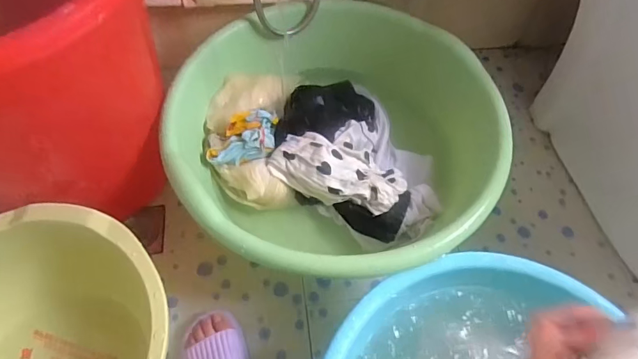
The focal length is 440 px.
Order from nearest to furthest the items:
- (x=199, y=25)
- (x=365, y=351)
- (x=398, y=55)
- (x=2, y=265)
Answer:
(x=365, y=351) → (x=2, y=265) → (x=398, y=55) → (x=199, y=25)

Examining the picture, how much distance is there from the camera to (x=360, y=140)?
2.776 ft

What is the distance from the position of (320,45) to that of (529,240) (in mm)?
575

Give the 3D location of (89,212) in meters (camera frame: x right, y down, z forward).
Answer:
(-0.335, 0.048, 0.642)

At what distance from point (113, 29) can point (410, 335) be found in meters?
0.553

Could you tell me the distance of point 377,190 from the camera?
771 mm

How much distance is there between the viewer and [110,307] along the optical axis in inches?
30.75

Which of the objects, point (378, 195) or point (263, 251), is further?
point (378, 195)

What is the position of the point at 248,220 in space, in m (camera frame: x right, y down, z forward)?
(-0.131, 0.076, 0.813)

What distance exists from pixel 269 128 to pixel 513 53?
67.0 cm

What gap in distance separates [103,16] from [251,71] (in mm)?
419

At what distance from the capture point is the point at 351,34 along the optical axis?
35.09 inches

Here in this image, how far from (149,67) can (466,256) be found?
55.4cm

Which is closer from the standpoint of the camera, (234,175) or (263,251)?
(263,251)

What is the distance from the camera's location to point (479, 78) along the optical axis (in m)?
0.760

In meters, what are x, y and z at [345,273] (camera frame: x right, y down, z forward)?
(0.037, 0.131, 0.613)

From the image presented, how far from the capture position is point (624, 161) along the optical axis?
828mm

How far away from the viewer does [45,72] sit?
489 mm

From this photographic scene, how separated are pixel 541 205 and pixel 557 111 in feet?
0.732

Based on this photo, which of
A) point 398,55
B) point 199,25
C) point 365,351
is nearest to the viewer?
point 365,351

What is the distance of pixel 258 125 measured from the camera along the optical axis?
805 mm

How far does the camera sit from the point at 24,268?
0.730 m
